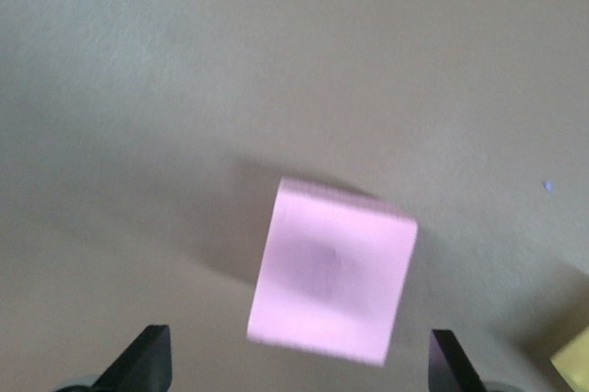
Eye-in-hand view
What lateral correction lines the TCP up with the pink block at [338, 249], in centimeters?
right 1.5 cm
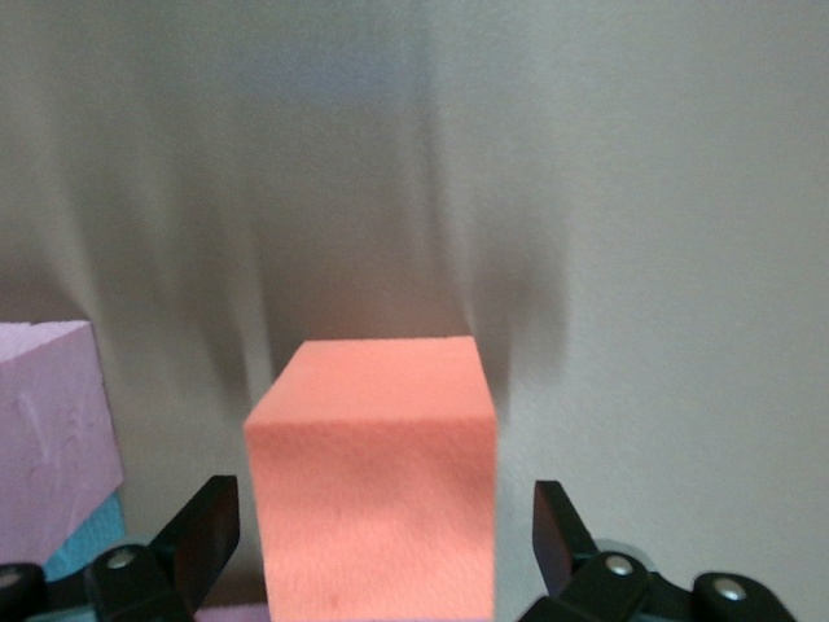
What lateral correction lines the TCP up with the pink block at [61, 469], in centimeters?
left 10.2 cm
